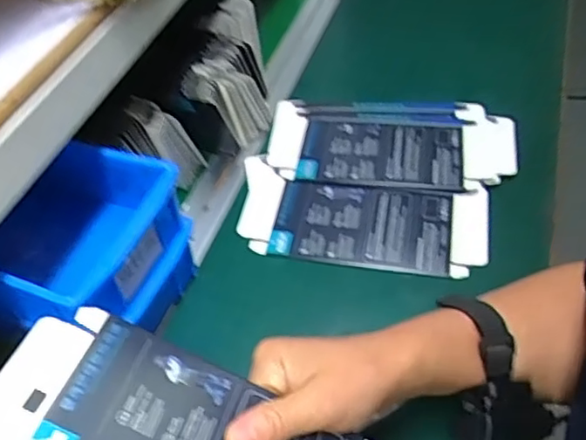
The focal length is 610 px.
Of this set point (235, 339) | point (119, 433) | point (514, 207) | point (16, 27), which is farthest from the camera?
point (514, 207)

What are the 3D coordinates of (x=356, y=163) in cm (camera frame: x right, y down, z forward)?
(6.3, -5.6, 61.2)

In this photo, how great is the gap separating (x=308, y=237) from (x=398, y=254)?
8.3cm

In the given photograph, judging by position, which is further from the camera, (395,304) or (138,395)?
(395,304)

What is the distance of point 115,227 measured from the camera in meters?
0.524

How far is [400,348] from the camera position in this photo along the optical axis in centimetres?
36.8

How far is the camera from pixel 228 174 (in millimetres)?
638

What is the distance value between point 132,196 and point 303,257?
0.521ft

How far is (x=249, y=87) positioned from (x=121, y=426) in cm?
38.2

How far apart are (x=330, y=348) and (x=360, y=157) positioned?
0.965 ft

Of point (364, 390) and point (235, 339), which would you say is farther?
point (235, 339)

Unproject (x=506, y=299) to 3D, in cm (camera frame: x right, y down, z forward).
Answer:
(15.2, 5.7, 43.7)

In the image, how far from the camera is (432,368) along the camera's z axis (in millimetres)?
377

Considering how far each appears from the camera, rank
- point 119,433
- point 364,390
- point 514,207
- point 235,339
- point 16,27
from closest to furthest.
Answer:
point 119,433, point 364,390, point 16,27, point 235,339, point 514,207

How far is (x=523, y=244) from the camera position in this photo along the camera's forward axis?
547mm

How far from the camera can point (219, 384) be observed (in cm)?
34.4

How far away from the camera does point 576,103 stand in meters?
1.034

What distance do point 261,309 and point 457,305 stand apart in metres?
0.178

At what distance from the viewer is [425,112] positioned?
661mm

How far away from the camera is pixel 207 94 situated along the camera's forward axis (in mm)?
548

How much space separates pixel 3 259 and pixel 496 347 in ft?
1.208

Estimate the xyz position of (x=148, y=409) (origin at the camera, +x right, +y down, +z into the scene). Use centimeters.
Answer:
(-7.5, 9.8, 31.8)
